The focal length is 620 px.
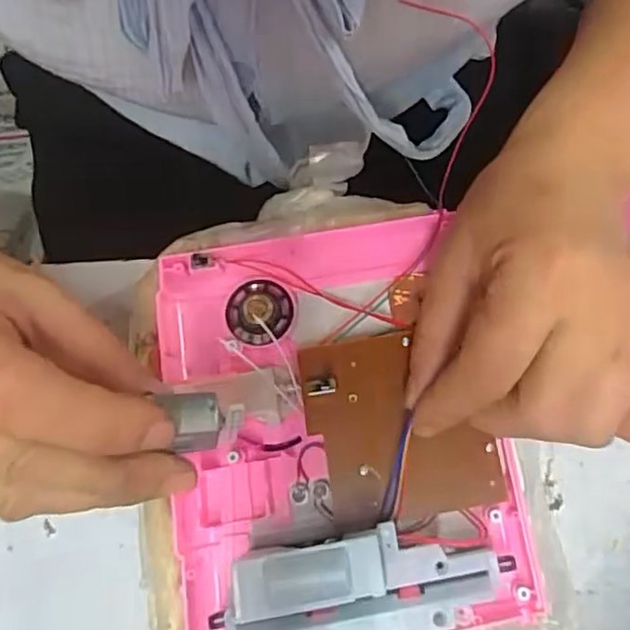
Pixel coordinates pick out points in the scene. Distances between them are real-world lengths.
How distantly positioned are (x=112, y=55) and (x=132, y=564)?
215 millimetres

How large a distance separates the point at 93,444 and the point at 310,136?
231 millimetres

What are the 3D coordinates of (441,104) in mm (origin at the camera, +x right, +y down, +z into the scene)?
(77, -127, 357)

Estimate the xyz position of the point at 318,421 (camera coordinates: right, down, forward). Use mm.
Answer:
(4, 42, 256)

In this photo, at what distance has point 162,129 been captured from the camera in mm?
355

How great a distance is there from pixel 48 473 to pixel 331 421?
0.103 meters

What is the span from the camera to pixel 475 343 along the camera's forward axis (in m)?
0.197

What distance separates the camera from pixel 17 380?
173 mm

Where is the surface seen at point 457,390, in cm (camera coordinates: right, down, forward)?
(4.8, 2.4, 20.3)

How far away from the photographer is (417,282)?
271 millimetres

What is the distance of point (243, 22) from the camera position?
23.9 cm

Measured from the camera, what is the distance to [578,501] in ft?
0.908

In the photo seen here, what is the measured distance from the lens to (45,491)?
198 millimetres

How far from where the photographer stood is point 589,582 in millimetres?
269

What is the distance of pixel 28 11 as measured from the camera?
24.2 cm

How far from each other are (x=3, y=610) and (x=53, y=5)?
24.7 cm
